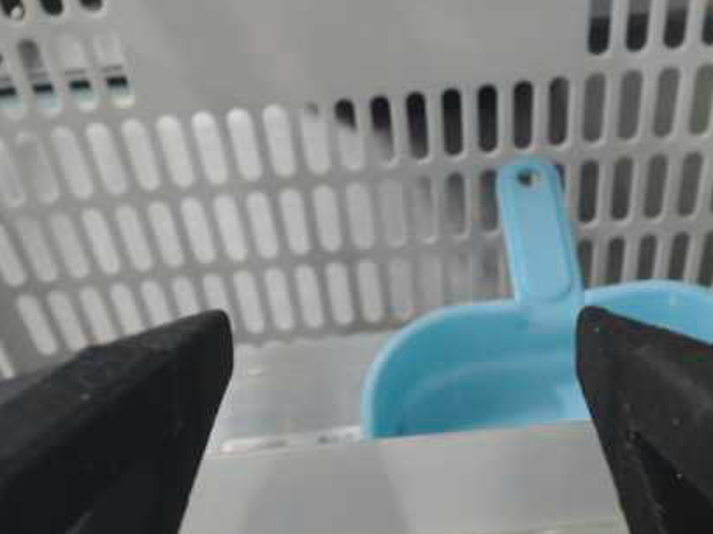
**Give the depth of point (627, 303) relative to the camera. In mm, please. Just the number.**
418

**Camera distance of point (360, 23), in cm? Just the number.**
44.2

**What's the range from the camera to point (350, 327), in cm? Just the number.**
51.8

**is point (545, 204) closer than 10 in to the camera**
no

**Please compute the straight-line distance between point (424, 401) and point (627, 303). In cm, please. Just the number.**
8.3

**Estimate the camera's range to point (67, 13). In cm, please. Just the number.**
43.8

